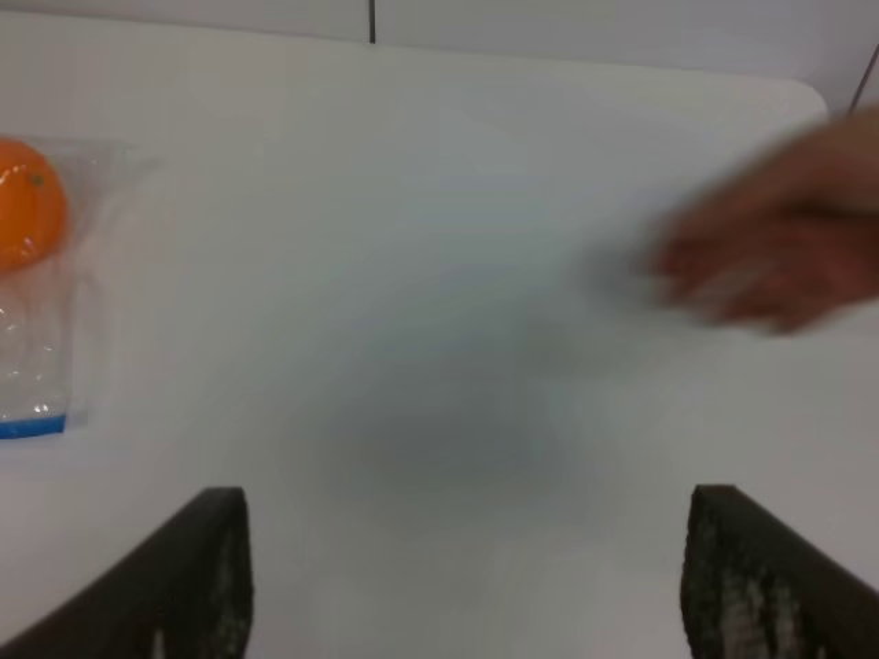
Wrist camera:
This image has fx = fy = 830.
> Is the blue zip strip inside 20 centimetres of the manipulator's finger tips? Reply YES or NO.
NO
